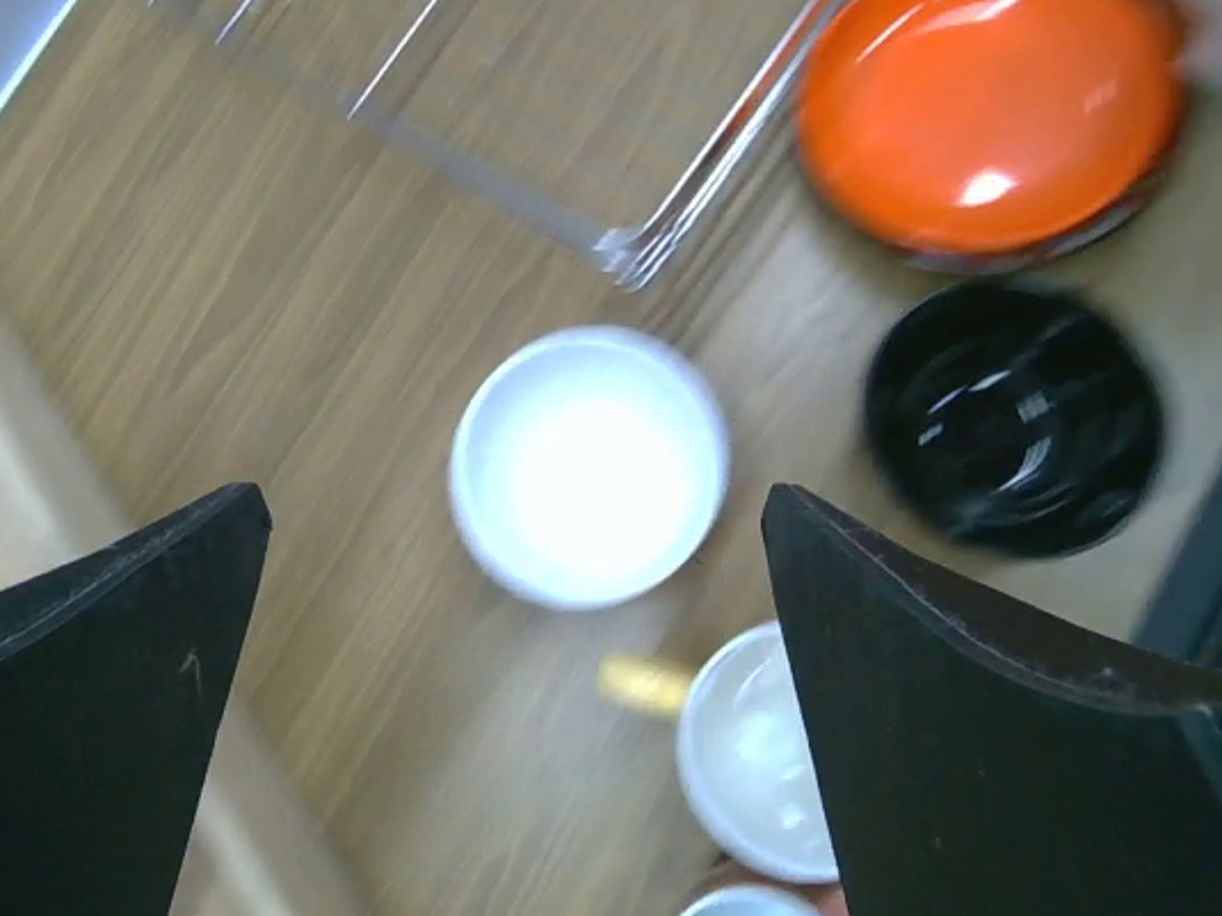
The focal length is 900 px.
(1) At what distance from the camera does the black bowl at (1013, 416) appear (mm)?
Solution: 383 mm
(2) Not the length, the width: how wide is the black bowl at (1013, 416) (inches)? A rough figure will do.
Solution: 4 in
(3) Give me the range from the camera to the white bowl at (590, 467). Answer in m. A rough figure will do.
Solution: 0.42 m
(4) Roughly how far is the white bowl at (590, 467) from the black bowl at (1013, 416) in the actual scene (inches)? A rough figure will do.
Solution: 7 in
